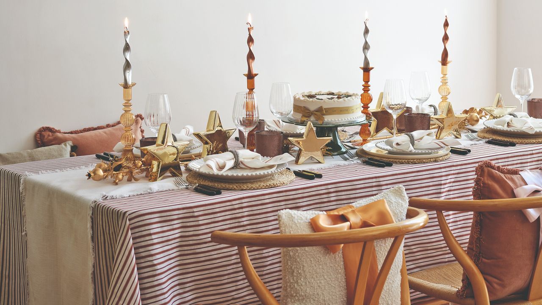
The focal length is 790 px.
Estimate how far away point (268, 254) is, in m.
2.469
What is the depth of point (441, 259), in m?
2.760
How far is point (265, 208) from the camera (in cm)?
243.2
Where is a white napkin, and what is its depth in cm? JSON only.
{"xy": [243, 161], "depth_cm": 258.4}
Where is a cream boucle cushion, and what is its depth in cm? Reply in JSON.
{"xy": [328, 266], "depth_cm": 209.2}
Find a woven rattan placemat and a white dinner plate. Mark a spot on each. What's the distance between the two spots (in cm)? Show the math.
Woven rattan placemat: pixel (245, 185), depth ~ 246.0 cm
White dinner plate: pixel (237, 172), depth ~ 253.1 cm
Difference across the image ~ 4.9 cm
Depth difference = 253.1 - 246.0 = 7.1 cm
Total distance = sqrt(difference across the image**2 + depth difference**2) = sqrt(4.9**2 + 7.1**2) = 8.6 cm
